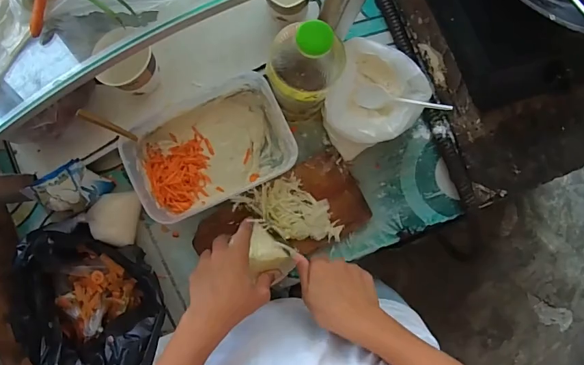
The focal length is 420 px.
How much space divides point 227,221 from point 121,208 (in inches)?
5.72

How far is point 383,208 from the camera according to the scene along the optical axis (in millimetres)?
579

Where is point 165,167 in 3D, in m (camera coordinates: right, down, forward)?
(-0.165, -0.023, 0.537)

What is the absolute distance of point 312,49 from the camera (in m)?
0.348

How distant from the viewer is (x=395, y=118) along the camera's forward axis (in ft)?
1.615

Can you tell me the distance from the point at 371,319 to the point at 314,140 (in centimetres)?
25.9

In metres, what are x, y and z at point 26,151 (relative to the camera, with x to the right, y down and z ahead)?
(-0.381, -0.063, 0.524)

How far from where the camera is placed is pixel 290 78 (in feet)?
1.273

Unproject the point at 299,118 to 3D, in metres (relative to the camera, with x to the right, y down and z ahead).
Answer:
(0.009, -0.085, 0.551)

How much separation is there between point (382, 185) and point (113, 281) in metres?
0.398

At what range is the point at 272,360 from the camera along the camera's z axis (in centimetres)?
40.3

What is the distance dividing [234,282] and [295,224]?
0.457 ft

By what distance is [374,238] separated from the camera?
57.3 centimetres

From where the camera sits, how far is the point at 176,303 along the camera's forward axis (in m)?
0.552

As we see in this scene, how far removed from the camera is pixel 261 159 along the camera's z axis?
0.570 metres

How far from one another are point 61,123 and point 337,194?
378mm

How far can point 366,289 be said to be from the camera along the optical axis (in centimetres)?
44.9
